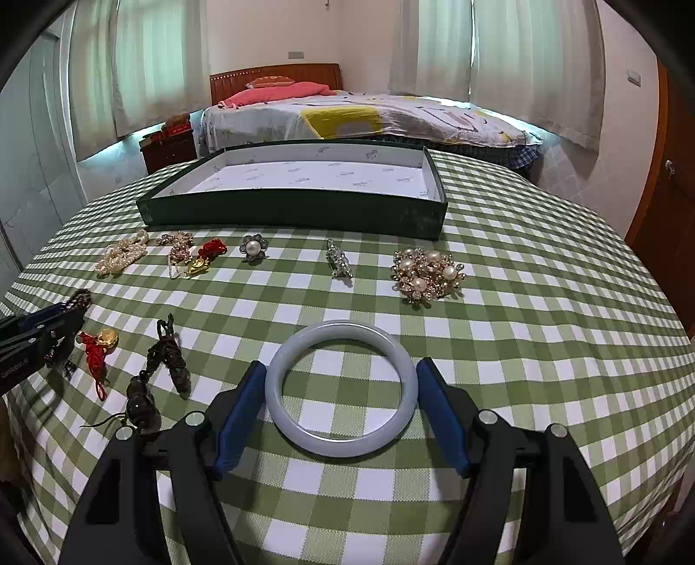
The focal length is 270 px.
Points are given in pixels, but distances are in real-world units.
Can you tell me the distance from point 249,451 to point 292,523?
3.7cm

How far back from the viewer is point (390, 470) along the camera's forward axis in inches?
3.54

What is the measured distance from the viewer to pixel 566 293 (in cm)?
16.0

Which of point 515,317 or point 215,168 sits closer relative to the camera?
point 515,317

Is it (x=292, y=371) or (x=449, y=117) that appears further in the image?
(x=449, y=117)

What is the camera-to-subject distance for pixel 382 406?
0.369 feet

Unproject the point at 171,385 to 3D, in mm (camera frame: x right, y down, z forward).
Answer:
(-90, 47, 118)

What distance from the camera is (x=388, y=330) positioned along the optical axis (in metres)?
0.143

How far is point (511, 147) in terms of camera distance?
926 millimetres

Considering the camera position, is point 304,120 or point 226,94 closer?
point 304,120

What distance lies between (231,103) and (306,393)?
233.5 centimetres

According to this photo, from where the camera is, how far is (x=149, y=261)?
0.201m

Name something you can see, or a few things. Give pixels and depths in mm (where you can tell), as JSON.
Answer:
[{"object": "silver brooch", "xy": [339, 261], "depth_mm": 176}, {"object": "pearl cluster brooch", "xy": [428, 274], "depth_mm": 161}, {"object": "pearl flower ring", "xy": [253, 248]}, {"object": "bed", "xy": [369, 117], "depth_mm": 567}, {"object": "dark green tray", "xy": [296, 213], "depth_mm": 213}, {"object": "pale jade bangle", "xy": [341, 387]}]

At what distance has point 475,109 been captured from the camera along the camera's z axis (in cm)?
122.0

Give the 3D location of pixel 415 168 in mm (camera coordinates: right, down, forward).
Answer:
(111, -188, 341)

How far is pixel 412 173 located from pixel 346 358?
295 mm

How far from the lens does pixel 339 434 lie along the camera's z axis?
0.104 meters

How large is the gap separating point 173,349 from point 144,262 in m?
0.139
